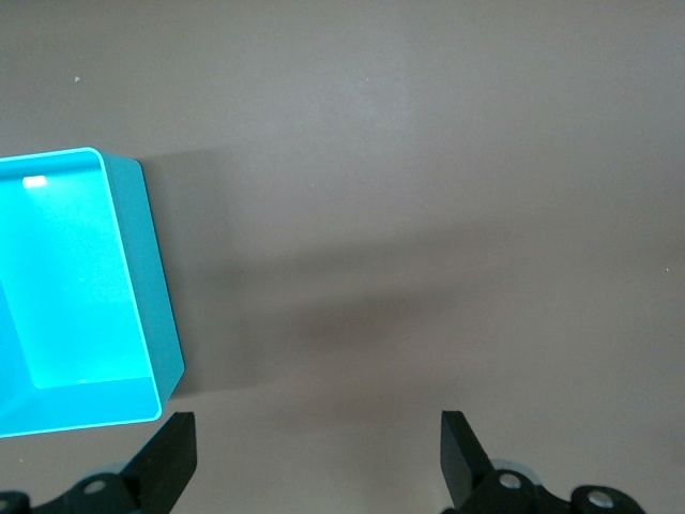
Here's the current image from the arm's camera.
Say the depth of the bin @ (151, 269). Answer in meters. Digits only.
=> 0.519
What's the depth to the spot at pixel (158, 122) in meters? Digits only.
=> 0.515
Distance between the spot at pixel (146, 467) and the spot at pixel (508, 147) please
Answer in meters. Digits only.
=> 0.526
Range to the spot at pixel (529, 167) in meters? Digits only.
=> 0.529
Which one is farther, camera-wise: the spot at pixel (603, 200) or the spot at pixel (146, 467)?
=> spot at pixel (603, 200)
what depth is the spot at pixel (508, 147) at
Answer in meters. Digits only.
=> 0.523
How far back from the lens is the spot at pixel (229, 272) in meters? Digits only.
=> 0.559
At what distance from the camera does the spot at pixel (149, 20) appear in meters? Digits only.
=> 0.489
